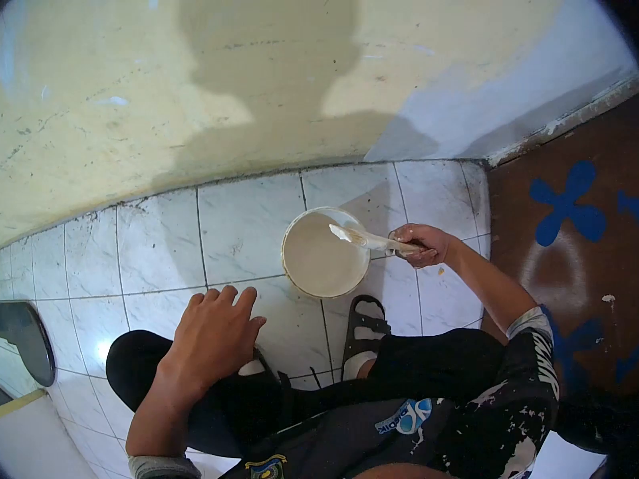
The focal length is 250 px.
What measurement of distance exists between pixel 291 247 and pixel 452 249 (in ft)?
1.282

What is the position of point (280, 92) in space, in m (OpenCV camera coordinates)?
(-0.057, -0.227, 0.327)

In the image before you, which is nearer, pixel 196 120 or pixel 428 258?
pixel 196 120

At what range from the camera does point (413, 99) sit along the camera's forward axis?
39.2 centimetres

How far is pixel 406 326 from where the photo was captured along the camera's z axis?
694 millimetres

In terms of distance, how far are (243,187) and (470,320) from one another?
2.809 ft

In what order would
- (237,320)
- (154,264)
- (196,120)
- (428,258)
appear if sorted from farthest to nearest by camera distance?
1. (154,264)
2. (428,258)
3. (196,120)
4. (237,320)

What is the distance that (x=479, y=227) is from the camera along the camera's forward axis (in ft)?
2.522

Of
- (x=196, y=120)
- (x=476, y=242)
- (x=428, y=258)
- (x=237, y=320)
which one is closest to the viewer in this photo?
(x=237, y=320)

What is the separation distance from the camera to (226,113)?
349mm

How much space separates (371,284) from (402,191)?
30.2 cm

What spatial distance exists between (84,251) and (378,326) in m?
0.997

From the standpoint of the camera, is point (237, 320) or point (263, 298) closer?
point (237, 320)

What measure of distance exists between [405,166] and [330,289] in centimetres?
46.5

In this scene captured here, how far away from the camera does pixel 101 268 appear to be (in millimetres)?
566

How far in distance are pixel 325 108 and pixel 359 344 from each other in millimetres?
558

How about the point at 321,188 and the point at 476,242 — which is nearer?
the point at 321,188

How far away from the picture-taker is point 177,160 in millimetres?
469

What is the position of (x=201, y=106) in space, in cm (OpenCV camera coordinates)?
(-18.3, -21.0, 31.2)

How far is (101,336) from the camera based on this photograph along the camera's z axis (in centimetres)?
52.0

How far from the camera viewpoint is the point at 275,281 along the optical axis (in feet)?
2.109

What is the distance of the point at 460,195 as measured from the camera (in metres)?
0.772

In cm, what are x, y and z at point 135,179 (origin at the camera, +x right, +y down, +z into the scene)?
(-46.4, -15.3, 48.2)
